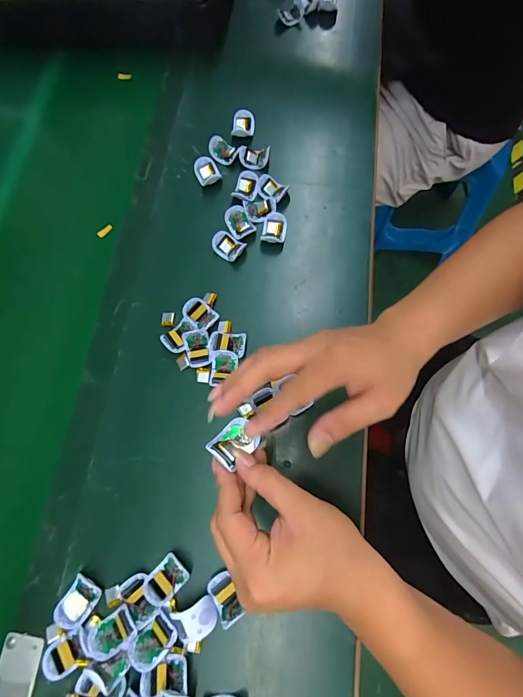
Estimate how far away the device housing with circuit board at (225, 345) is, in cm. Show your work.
Edge pixels: (209, 344), (246, 344)
True size ≈ 4.3 cm
Apparent size = 246 - 209 = 37 px
Focal length ≈ 370 px
Distance from the camera = focal length * true size / apparent size = 370 * 4.3 / 37 = 43.0 cm
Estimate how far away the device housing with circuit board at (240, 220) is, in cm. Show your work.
Edge pixels: (228, 208), (247, 236)
True size ≈ 4.5 cm
Apparent size = sqrt((247 - 228)^2 + (236 - 208)^2) = 34 px
Distance from the camera = focal length * true size / apparent size = 370 * 4.5 / 34 = 49.0 cm
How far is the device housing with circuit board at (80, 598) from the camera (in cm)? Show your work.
Edge pixels: (91, 580), (60, 627)
True size ≈ 5.6 cm
Apparent size = sqrt((91 - 60)^2 + (627 - 580)^2) = 56 px
Distance from the camera = focal length * true size / apparent size = 370 * 5.6 / 56 = 37.0 cm
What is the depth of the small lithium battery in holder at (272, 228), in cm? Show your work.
Edge pixels: (274, 211), (274, 244)
True size ≈ 4.2 cm
Apparent size = 244 - 211 = 33 px
Distance from the camera = focal length * true size / apparent size = 370 * 4.2 / 33 = 47.1 cm
